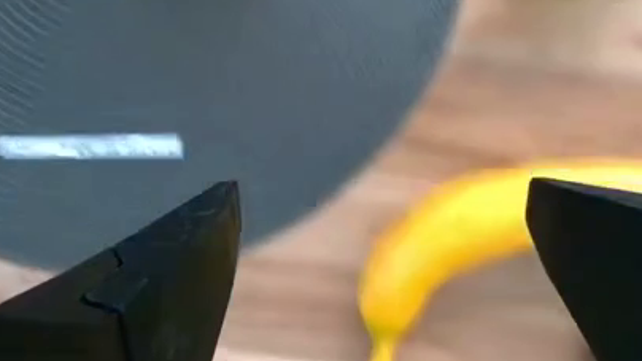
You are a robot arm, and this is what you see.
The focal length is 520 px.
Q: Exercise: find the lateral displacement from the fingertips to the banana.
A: 1.7 in right to line up with the banana.
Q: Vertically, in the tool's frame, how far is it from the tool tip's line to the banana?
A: 2.9 in down in the tool frame.
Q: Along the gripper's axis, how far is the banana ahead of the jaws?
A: 3.9 in from the fingertips.
